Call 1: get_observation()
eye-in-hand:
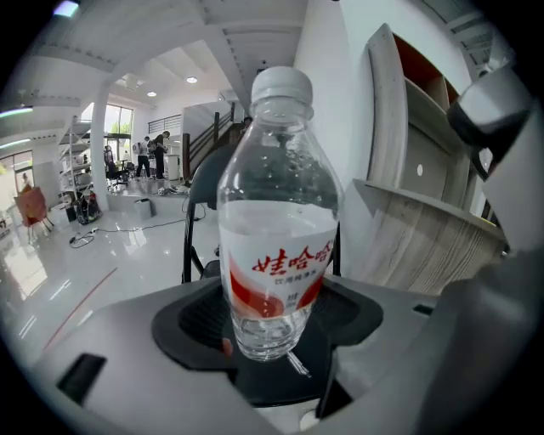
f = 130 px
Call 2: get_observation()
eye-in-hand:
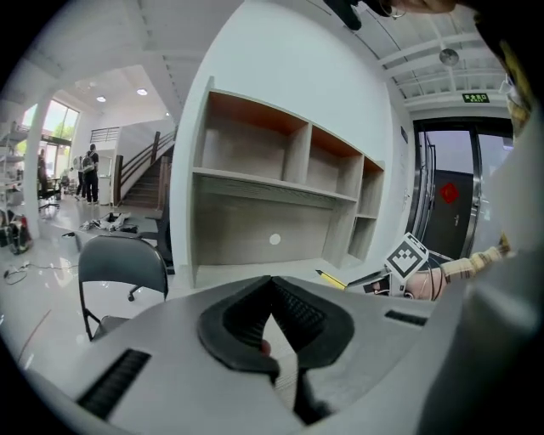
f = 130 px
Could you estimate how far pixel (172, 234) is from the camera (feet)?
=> 1.2 feet
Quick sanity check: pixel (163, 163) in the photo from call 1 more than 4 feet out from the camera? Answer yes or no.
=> Yes
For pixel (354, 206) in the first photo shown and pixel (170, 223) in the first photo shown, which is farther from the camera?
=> Pixel (170, 223) in the first photo shown
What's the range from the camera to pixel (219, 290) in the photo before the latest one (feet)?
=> 0.2 feet
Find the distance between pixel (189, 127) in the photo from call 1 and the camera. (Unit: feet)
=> 8.9 feet
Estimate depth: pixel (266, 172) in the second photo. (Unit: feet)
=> 1.5 feet
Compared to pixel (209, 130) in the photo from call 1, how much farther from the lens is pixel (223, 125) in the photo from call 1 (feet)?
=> 2.1 feet
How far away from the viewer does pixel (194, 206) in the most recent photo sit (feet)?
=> 1.1 feet
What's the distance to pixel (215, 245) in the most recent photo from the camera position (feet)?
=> 1.5 feet
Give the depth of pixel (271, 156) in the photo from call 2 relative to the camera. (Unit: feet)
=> 1.5 feet
